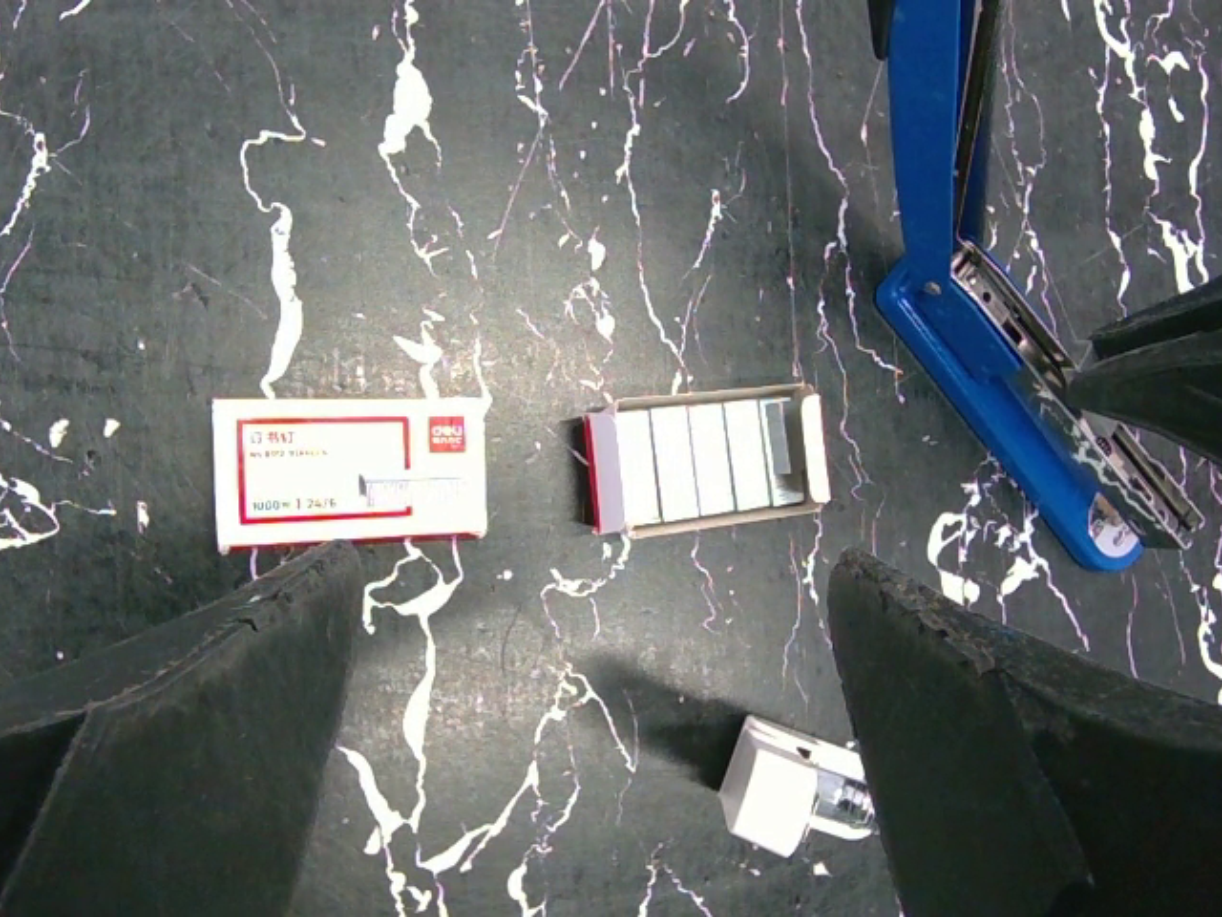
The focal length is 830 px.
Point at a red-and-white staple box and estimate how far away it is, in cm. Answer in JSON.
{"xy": [350, 472], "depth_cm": 21.5}
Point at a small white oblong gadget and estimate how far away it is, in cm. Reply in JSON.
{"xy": [795, 786], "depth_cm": 19.8}
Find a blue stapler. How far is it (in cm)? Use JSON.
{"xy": [934, 170], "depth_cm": 23.2}
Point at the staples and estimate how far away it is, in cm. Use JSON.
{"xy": [711, 459], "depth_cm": 26.1}
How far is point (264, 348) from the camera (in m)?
0.223
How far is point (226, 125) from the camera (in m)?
0.220
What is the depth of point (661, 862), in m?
0.260
